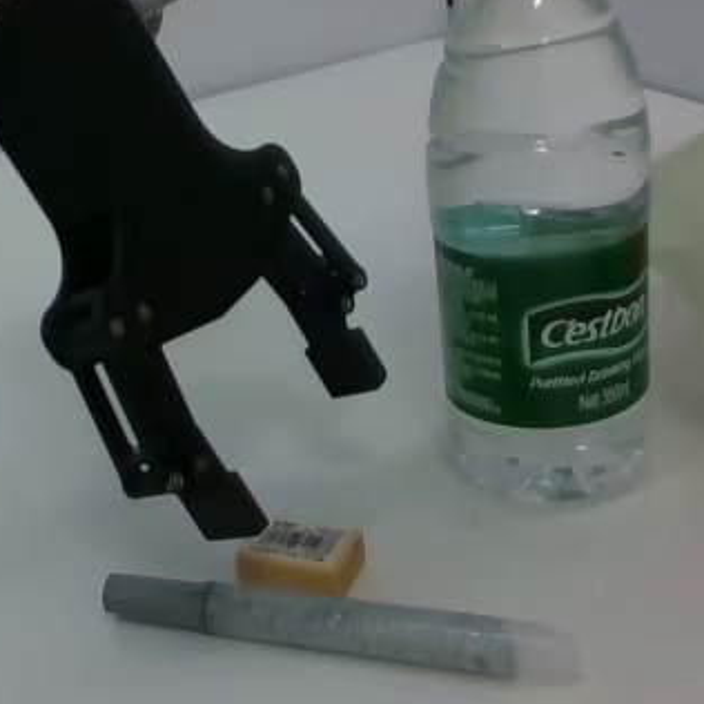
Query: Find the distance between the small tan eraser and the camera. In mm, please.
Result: 389
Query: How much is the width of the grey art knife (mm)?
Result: 16
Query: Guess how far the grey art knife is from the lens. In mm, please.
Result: 365
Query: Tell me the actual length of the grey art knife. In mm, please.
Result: 132
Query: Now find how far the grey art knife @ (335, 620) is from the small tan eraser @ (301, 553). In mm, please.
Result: 29
